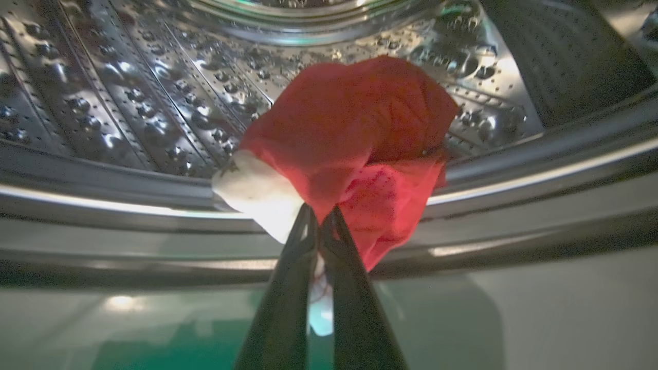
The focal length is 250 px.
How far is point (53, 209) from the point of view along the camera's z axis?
103mm

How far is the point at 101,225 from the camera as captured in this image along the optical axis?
11.4cm

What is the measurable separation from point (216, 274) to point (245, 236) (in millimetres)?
23

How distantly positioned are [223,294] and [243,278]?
0.01 meters

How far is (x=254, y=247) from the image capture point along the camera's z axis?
0.13 m

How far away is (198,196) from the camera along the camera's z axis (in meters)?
0.14

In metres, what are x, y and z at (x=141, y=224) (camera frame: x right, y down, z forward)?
(-0.093, 0.023, 0.123)

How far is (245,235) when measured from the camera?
0.444 feet

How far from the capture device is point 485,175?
0.407 ft

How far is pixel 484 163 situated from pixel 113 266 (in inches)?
7.07

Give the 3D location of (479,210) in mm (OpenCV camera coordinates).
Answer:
(74, 16, 122)

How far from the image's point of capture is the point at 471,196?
12.4 centimetres

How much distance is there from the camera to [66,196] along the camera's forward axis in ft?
0.35

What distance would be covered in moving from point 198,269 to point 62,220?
0.201 ft

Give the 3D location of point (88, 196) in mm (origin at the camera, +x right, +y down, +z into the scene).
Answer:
(-111, 9, 113)

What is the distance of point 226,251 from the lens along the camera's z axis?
0.13 meters
